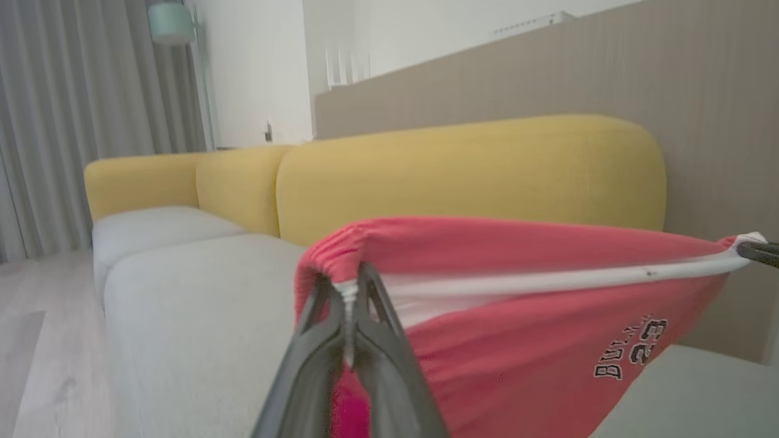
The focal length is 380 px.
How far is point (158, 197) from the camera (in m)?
2.283
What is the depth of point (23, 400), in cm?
102.3
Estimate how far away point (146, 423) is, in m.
0.446
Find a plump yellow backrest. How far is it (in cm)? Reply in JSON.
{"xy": [552, 169], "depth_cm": 57.8}
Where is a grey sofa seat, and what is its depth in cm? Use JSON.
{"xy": [198, 295], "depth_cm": 75.1}
